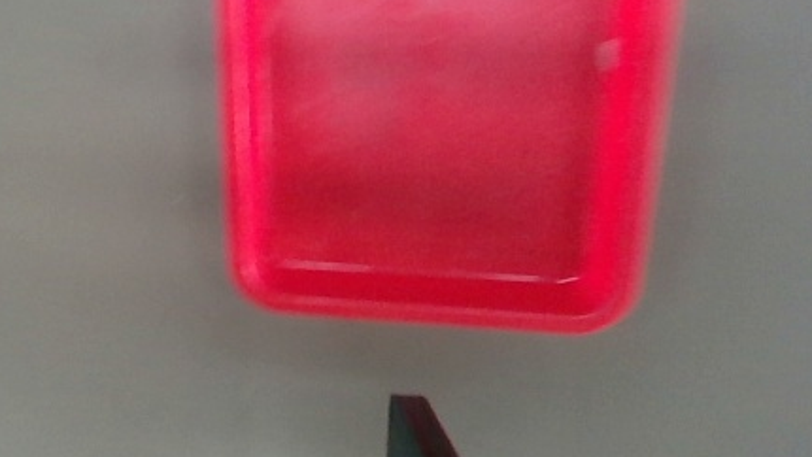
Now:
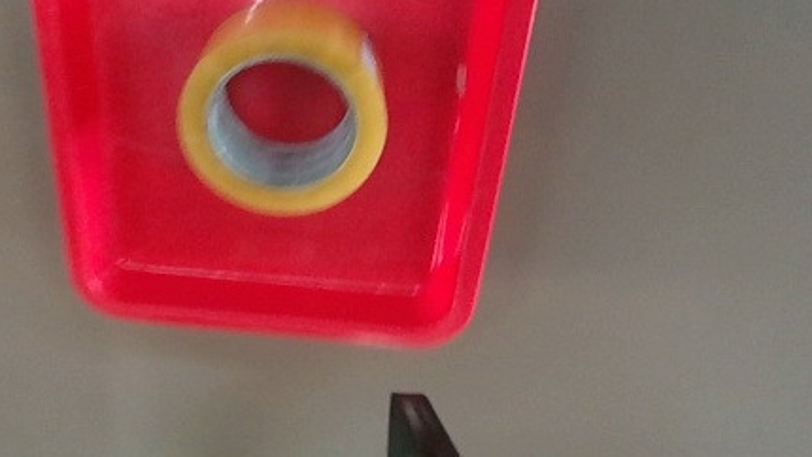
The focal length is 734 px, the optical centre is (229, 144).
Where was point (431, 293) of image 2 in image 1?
[586, 279]
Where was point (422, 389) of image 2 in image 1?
[582, 400]
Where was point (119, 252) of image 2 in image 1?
[277, 246]
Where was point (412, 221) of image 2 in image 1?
[566, 205]
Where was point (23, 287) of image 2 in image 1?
[176, 292]
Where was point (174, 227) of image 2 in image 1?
[329, 221]
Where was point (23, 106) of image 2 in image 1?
[193, 103]
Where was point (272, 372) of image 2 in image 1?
[423, 383]
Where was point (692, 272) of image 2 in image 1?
out of view
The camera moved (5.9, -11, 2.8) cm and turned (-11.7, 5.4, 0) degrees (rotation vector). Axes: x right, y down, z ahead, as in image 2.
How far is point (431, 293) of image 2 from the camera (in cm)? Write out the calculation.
Same point in image 1: (586, 279)
Lens distortion: small
With the camera's turn undone = (586, 279) rotated by (11.7, -5.4, 0) degrees = (499, 125)
Parallax in y = 125 - 293 = -168 px
Pixels from centre = 125 - 144 = -19 px
Depth = (focal length × move down - pixels from centre × move ahead) / parallax = (734 × (-11) - (-19) × 2.8) / (-168) = (-8074 - (-53.2)) / (-168) = -8020.8 / (-168) = 47.7 cm
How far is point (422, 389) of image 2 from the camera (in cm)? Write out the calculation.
Same point in image 1: (582, 400)
Lens distortion: small
With the camera's turn undone = (582, 400) rotated by (11.7, -5.4, 0) degrees = (486, 234)
Parallax in y = 234 - 389 = -155 px
Pixels from centre = 234 - 144 = 90 px
Depth = (focal length × move down - pixels from centre × move ahead) / parallax = (734 × (-11) - 90 × 2.8) / (-155) = (-8074 - 252) / (-155) = -8326 / (-155) = 53.7 cm
